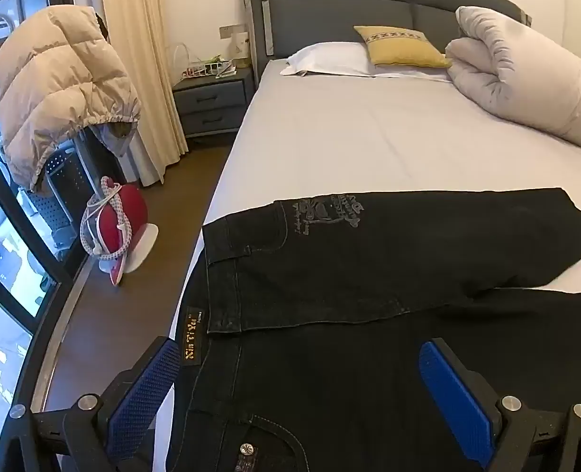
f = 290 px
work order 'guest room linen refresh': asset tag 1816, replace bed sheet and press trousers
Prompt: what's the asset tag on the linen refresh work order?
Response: 1816

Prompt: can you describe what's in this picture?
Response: a bedroom with a pair of black jeans laid out on a white bed, a yellow pillow and a rolled-up duvet further back, and a pale puffy jacket hanging by the window, with blue gripper pads in the foreground.

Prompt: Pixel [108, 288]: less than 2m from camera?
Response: yes

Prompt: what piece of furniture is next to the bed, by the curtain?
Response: a dark nightstand with drawers

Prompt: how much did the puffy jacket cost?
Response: can't tell from the photo

